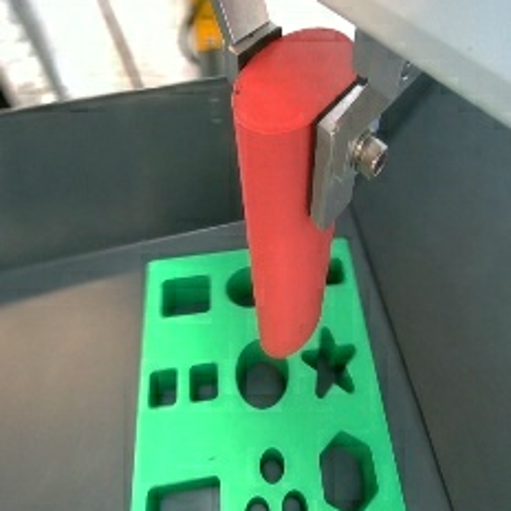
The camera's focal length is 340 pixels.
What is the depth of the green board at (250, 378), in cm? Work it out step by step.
Real size ≈ 22.7 cm
Edge pixels: (142, 378), (375, 378)
Apparent size = 375 - 142 = 233 px
Distance from the camera = focal length · real size / apparent size = 340 · 22.7 / 233 = 33.1 cm
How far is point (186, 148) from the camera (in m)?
0.412
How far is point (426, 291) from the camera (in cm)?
38.8
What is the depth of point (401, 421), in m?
0.367
